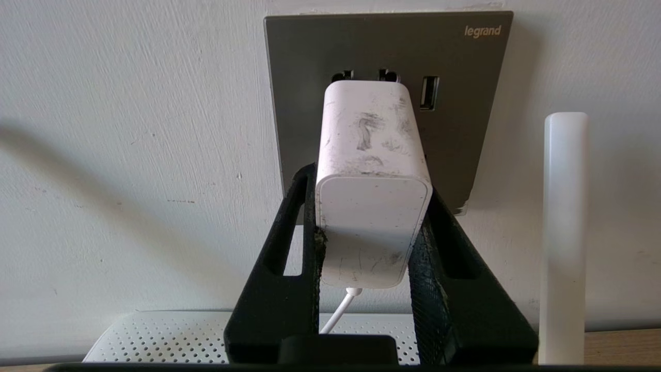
### camera to the wall socket seen at column 387, row 62 distance pls
I need it in centimeters. A rough figure will do.
12

### camera to pixel column 406, row 190 distance pls
I need it in centimeters. A rough figure will do.
9

### camera to the adapter seen at column 373, row 170 distance pls
I need it in centimeters. A rough figure will do.
9

### camera to the router seen at column 155, row 336 distance pls
I need it in centimeters. A rough figure will do.
19

